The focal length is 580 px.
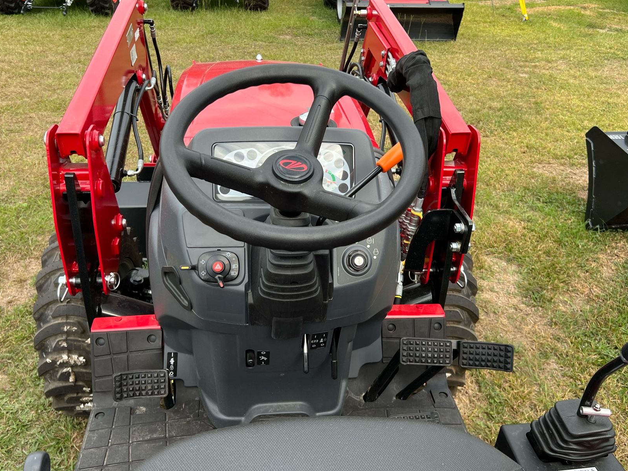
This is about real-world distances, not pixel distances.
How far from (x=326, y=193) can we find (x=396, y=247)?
53 centimetres

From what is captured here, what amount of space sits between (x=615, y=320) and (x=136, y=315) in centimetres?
236

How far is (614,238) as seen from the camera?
358 centimetres

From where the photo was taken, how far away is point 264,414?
181 centimetres

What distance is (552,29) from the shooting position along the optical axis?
351 inches

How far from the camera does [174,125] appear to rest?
4.54ft

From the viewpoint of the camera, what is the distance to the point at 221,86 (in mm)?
1492

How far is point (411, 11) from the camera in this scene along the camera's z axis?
7.37m

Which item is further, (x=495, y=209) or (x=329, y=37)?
(x=329, y=37)

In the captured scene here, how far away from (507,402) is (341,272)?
1.32 meters

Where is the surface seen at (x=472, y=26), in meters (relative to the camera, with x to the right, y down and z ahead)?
(2.40, -3.16, 8.82)

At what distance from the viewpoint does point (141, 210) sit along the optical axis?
2.51m

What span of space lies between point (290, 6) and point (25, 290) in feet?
26.1

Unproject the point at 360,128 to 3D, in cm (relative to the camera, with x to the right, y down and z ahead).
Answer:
(19, -44, 238)

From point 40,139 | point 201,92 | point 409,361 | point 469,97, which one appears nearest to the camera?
point 201,92

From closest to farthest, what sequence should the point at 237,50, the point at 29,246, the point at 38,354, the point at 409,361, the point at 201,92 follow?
the point at 201,92, the point at 409,361, the point at 38,354, the point at 29,246, the point at 237,50

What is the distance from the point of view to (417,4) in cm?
723

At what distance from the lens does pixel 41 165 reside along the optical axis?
4251 mm

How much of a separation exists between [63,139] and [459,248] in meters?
1.38

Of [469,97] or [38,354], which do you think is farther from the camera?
[469,97]

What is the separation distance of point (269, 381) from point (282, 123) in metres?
0.99

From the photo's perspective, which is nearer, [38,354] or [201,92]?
[201,92]

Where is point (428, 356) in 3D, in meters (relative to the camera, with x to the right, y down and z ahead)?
(0.37, 0.39, 1.85)
